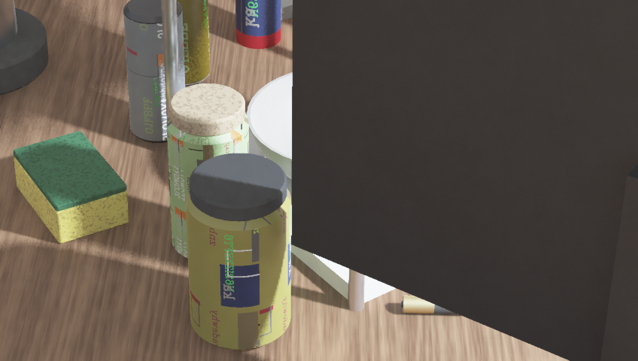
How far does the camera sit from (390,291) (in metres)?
1.352

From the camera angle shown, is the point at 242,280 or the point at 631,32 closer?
the point at 631,32

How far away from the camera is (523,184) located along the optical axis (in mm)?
1083

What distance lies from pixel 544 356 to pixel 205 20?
51.1 cm

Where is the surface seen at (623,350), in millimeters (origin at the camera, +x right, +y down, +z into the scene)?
(198, 111, 1065)

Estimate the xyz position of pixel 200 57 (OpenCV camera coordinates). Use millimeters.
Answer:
(-116, -121, 1604)

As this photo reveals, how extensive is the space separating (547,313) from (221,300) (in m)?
0.266

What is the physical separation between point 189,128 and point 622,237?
413mm

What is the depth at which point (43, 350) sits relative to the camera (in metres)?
1.284

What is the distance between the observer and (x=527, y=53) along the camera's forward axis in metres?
1.030

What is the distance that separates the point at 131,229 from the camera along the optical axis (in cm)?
141.9

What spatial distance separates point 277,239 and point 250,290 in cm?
4.6

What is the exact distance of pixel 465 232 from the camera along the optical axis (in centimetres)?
113.2

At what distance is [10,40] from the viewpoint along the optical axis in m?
1.614

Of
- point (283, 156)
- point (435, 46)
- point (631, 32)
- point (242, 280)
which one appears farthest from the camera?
point (283, 156)

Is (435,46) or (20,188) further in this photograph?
(20,188)

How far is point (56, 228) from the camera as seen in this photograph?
1.393m
